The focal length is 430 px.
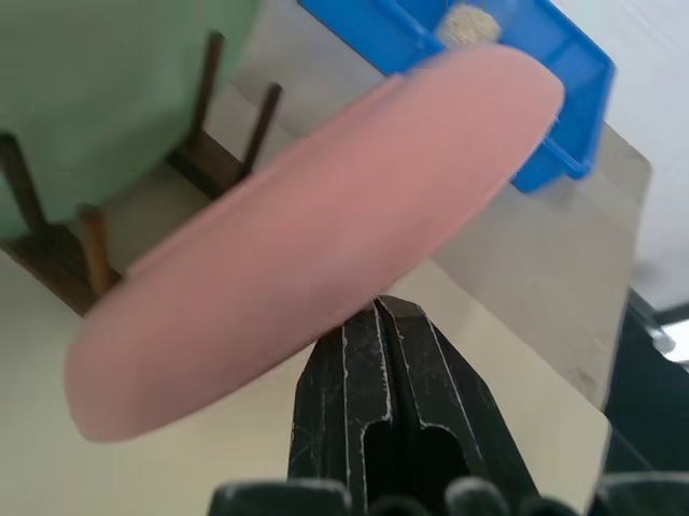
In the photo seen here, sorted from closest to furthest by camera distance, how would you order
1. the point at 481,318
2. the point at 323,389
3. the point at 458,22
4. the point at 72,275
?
the point at 323,389 → the point at 72,275 → the point at 481,318 → the point at 458,22

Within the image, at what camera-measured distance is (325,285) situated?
0.230 feet

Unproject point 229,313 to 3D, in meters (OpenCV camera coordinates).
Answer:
(-0.019, 0.010, 0.073)

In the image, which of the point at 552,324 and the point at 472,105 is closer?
the point at 472,105

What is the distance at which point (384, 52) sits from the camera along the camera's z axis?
1.167 feet

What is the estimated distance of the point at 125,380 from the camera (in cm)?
8.3

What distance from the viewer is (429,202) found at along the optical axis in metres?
0.079

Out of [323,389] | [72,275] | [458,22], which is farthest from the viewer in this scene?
[458,22]

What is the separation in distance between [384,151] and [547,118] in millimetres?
38

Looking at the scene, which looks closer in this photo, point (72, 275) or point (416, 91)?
point (416, 91)

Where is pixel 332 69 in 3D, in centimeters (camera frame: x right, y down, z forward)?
(-0.5, -15.9, 35.6)

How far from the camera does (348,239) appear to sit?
2.76 inches

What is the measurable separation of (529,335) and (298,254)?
0.936ft

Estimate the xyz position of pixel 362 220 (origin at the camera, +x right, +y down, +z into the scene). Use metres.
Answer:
(0.004, -0.006, 0.072)

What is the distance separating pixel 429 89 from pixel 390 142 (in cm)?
1.4

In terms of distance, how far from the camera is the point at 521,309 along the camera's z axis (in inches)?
12.56

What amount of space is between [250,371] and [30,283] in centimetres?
17.5

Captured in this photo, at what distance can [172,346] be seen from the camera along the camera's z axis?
0.077 meters

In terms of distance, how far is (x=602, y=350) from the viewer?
339 millimetres

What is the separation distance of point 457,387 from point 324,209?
0.035 meters

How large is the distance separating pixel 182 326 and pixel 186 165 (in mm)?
182

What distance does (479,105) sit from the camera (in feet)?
0.276
